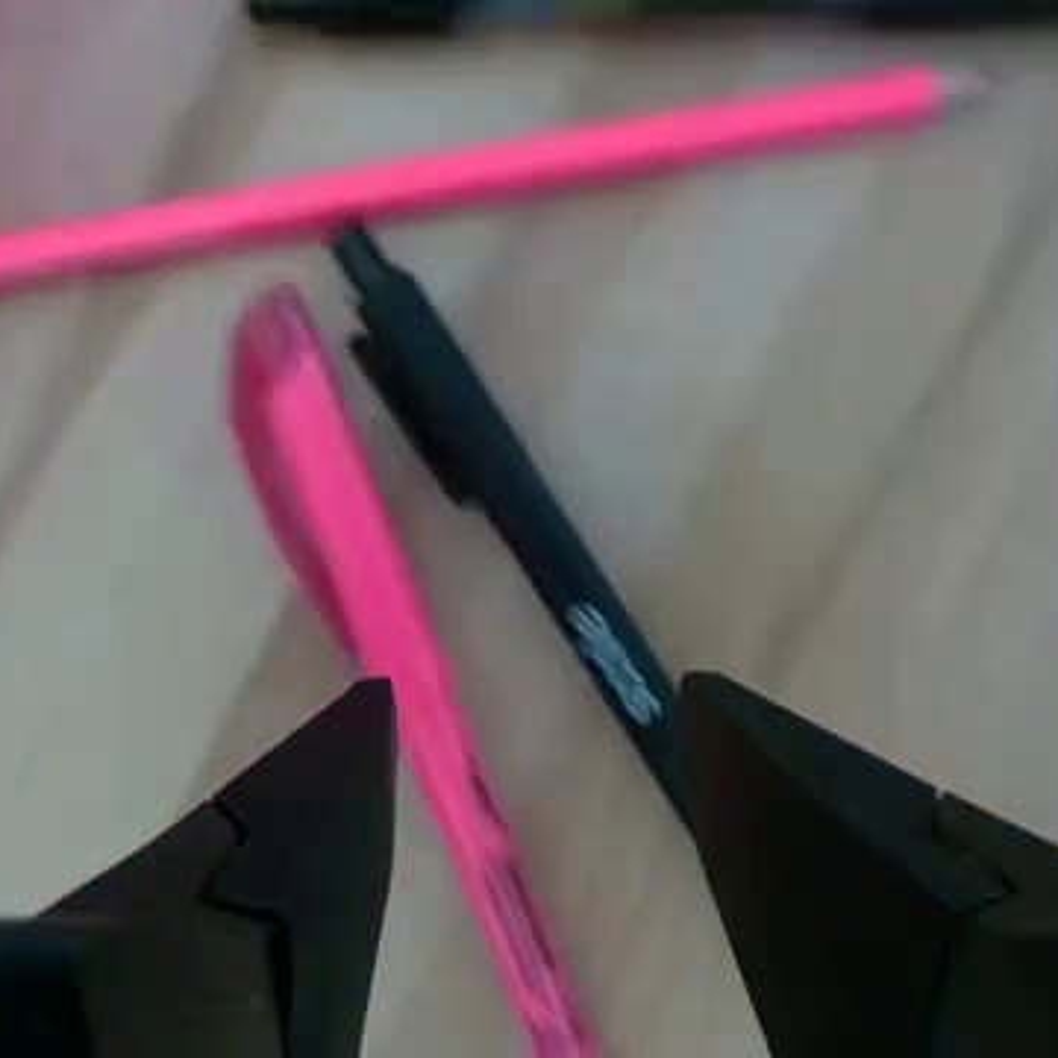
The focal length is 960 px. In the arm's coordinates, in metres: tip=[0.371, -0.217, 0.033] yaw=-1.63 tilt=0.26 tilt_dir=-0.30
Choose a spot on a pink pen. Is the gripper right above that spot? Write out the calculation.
Pink pen: at (377, 615)
Going straight down, the gripper lands at: (498, 643)
Offset right in the image ≈ -0.018 m
Offset up in the image ≈ 0.005 m
Image right, in the arm's axes = (cos(yaw), sin(yaw)) = (cos(-1.63), sin(-1.63)) = (-0.059, -0.998)
Image up, in the arm's axes = (-sin(yaw), cos(yaw)) = (0.998, -0.059)
Move = offset right × image right + offset up × image up = -0.018 × (-0.059, -0.998) + 0.005 × (0.998, -0.059) = (0.006, 0.018) m
Target = tip + move = (0.371, -0.217) + (0.006, 0.018) = (0.377, -0.199) m
Length of the move = √(0.006² + 0.018²) = 0.019 m
Lined up (within 0.02 m)? 0.019 < 0.02, so yes
